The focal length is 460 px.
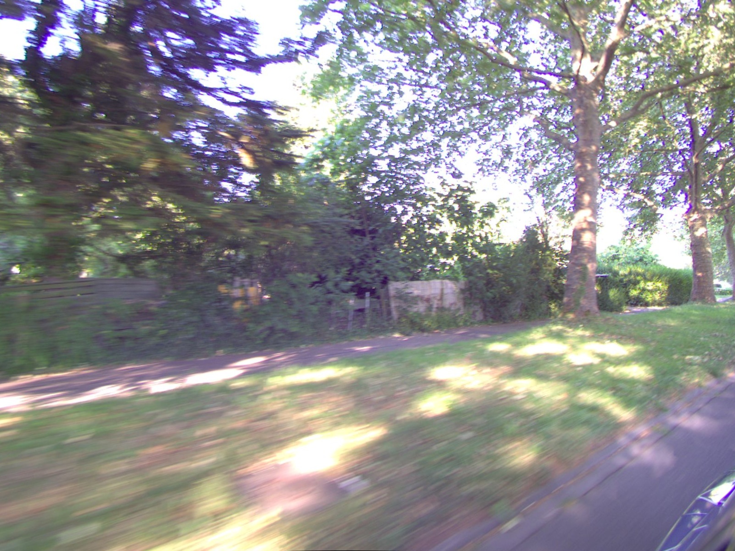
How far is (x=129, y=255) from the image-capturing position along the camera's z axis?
37.6 ft

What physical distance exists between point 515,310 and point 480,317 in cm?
250

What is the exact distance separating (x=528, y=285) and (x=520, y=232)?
5.96 metres

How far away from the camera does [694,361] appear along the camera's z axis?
24.3 feet

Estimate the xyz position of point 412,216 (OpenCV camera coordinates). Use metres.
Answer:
(1.98, -2.53, 20.27)

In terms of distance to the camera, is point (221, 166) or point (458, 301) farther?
point (458, 301)

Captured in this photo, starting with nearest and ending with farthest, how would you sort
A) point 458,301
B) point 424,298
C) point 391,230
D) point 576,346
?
point 576,346 < point 424,298 < point 458,301 < point 391,230

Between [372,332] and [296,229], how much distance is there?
5290mm

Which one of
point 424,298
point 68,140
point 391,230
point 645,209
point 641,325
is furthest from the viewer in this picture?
point 645,209

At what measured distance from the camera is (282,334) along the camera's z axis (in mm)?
11791

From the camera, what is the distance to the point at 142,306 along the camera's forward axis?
10153 mm

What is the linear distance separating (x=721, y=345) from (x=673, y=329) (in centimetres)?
173

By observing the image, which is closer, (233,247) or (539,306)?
(233,247)

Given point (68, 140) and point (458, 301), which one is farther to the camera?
point (458, 301)

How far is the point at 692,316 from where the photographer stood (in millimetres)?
14203

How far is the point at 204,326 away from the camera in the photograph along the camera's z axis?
10.9 metres

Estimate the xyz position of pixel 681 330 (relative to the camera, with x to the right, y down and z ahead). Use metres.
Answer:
(6.92, 1.17, 10.40)

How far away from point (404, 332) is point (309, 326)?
11.4ft

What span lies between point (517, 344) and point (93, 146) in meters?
7.49

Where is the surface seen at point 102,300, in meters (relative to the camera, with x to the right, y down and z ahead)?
(-5.66, 0.53, 9.48)

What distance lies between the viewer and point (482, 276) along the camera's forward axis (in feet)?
59.5

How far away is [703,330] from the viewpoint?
10.7 m

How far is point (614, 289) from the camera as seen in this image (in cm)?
2858
